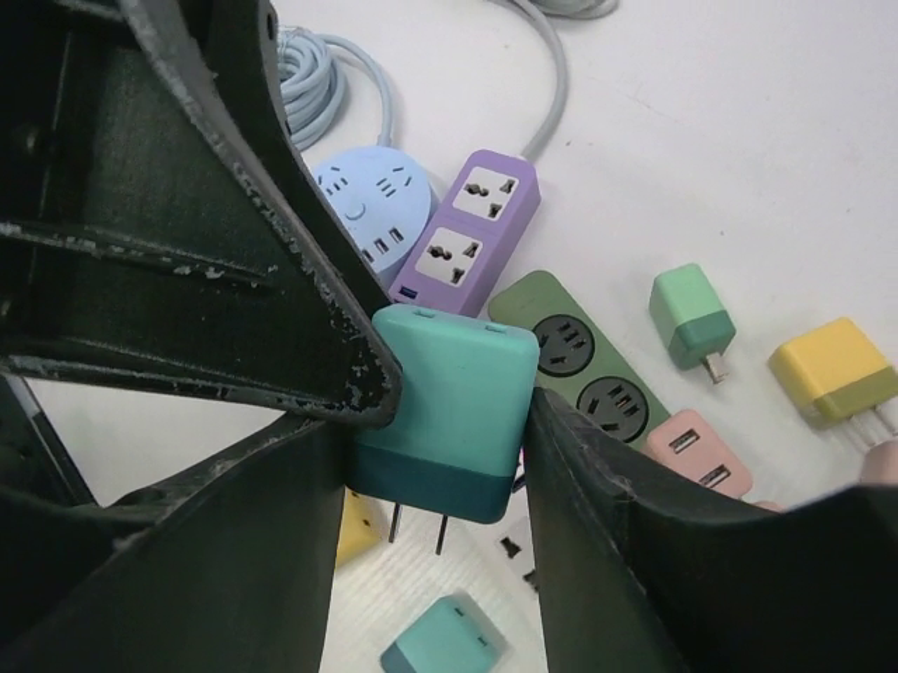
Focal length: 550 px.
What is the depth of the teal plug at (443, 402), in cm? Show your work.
True size ≈ 4.6 cm
Edge pixels: (422, 509), (461, 315)
Size in pixels = √((461 − 422)² + (509 − 315)²) = 198 px
Distance = focal length × true size / size in pixels = 550 × 4.6 / 198 = 12.8 cm
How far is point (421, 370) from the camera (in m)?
0.123
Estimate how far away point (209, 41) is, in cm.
10.8
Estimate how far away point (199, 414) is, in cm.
37.9
